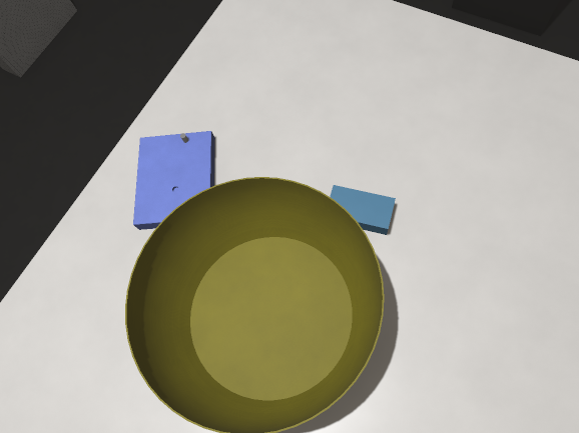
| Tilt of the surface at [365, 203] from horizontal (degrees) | 0 |
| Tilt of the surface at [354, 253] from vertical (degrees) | 15 |
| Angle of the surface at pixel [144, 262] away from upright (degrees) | 3 |
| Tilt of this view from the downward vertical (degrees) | 23 |
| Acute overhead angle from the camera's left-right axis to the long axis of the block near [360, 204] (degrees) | 17 |
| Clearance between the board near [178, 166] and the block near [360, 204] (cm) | 11.6 |
